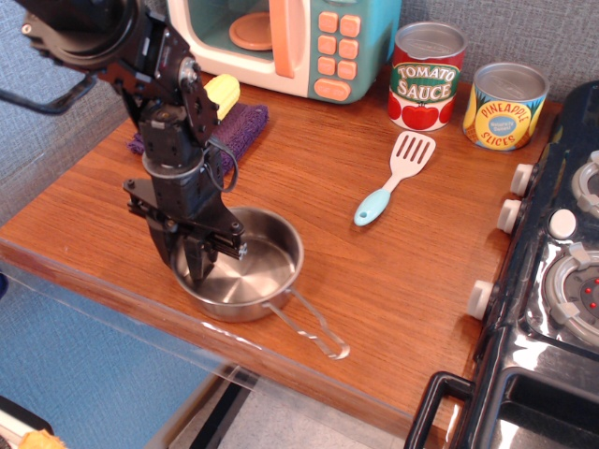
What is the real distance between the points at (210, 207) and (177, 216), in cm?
2.4
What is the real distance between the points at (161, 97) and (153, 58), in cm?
2.5
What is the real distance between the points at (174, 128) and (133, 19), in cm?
10.4
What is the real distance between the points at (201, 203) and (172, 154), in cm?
5.2
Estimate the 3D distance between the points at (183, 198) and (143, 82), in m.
0.11
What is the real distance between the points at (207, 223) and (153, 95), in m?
0.11
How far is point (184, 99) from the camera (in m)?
0.33
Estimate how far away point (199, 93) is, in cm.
34.5
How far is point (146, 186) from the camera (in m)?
0.42
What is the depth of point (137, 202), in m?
0.43
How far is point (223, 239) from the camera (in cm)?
40.8
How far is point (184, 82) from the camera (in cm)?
31.8
